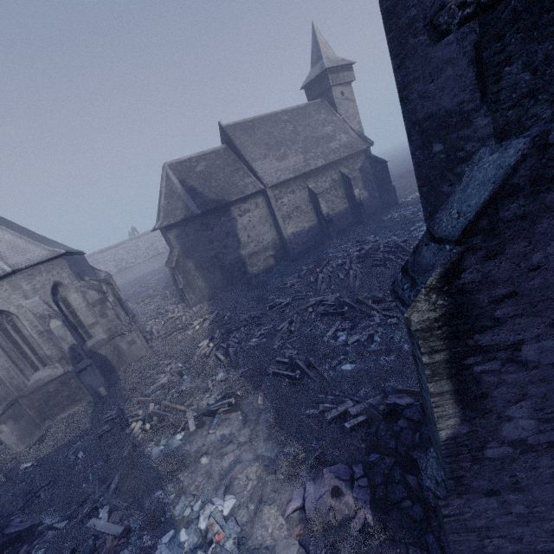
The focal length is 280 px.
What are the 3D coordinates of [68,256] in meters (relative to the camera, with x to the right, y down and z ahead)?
(-12.57, -1.23, 16.72)

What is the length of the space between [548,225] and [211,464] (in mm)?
9344

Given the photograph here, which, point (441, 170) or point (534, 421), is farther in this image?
point (441, 170)

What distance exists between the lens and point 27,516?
8.72 m

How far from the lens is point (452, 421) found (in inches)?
123

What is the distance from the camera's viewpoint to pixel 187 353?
1498 centimetres

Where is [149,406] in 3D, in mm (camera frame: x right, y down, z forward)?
(-5394, 5468, 11703)

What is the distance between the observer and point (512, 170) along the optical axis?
2178 millimetres

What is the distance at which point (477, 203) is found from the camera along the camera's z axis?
7.69 feet

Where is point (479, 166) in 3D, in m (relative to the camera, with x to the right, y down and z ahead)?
(1.87, -1.02, 2.55)

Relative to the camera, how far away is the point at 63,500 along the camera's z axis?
8.62 m

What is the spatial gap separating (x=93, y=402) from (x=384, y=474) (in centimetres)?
1442

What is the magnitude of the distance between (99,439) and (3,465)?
228 inches

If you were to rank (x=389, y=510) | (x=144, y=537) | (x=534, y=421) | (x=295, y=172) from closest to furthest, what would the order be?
(x=534, y=421) < (x=389, y=510) < (x=144, y=537) < (x=295, y=172)

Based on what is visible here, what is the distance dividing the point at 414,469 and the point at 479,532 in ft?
6.20

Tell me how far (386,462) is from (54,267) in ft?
55.5

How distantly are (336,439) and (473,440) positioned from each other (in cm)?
449

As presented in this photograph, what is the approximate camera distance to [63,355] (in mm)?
13617

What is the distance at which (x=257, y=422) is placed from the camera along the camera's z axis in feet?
29.4

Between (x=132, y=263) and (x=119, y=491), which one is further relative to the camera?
(x=132, y=263)

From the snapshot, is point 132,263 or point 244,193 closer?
point 244,193

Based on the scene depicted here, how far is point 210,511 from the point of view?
6848 mm

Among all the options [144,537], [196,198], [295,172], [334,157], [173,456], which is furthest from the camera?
[334,157]
